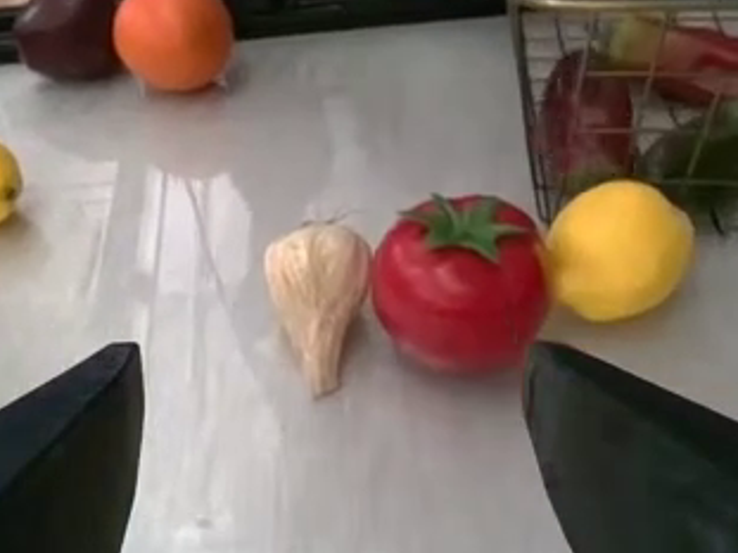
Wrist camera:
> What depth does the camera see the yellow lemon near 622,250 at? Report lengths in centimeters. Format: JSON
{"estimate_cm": 31.3}
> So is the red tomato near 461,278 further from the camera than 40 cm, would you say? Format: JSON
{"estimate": false}
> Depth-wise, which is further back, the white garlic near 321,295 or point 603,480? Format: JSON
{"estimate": "white garlic near 321,295"}
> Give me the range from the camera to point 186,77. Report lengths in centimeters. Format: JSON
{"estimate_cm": 46.9}
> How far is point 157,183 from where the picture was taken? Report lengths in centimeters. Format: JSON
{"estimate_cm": 41.8}
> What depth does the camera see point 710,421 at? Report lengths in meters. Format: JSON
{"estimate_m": 0.085}
